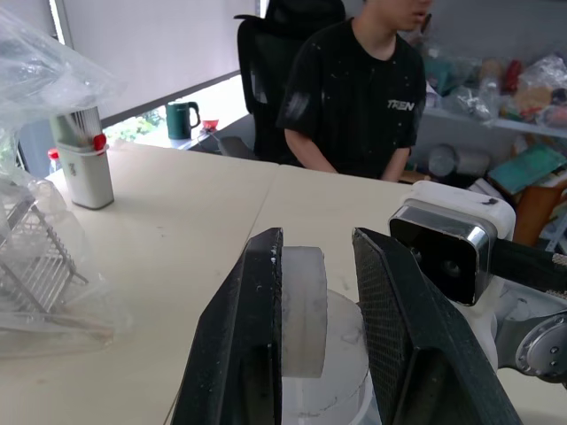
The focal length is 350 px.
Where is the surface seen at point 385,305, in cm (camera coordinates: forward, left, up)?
(7.2, -2.1, -1.9)

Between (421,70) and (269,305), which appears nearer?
(269,305)

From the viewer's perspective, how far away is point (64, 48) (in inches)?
10.46

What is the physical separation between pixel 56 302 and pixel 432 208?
356mm

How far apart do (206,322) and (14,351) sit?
356 mm

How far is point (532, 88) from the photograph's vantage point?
53.41 inches

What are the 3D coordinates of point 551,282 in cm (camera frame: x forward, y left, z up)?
(12.9, -10.0, -2.5)

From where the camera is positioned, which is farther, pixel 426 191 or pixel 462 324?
pixel 426 191

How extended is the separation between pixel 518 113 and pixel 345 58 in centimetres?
96.1

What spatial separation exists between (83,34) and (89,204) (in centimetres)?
59.4

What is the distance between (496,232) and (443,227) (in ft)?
0.070

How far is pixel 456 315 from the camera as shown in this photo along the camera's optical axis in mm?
66

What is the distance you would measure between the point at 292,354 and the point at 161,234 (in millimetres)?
445

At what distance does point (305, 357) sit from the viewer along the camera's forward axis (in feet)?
0.273

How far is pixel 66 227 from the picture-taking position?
332mm

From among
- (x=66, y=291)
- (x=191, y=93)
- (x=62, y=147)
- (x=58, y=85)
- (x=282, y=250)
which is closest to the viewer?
(x=282, y=250)

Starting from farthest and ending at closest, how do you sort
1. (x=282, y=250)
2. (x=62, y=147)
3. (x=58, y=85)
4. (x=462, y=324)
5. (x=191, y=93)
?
(x=191, y=93) → (x=62, y=147) → (x=58, y=85) → (x=282, y=250) → (x=462, y=324)

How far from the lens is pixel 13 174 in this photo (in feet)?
0.955

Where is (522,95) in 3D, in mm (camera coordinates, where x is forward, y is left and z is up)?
(1385, -953, 480)

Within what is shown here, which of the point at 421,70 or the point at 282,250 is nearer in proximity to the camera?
the point at 282,250

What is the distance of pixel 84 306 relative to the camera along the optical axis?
0.363 meters

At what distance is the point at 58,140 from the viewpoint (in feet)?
1.553

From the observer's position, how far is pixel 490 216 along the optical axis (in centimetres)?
13.8
